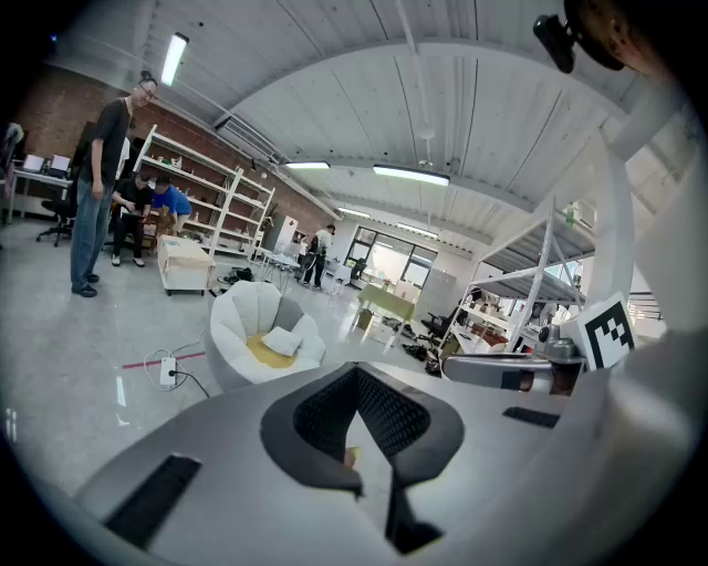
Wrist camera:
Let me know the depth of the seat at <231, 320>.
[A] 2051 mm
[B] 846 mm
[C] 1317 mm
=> B
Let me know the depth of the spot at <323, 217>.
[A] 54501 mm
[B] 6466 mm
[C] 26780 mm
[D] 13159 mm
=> B
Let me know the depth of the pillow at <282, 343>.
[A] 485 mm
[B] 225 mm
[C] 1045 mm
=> C
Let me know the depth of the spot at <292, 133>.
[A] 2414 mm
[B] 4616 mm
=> A
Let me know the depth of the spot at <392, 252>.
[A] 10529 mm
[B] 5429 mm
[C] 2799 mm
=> B
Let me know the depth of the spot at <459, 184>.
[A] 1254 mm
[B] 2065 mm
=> B
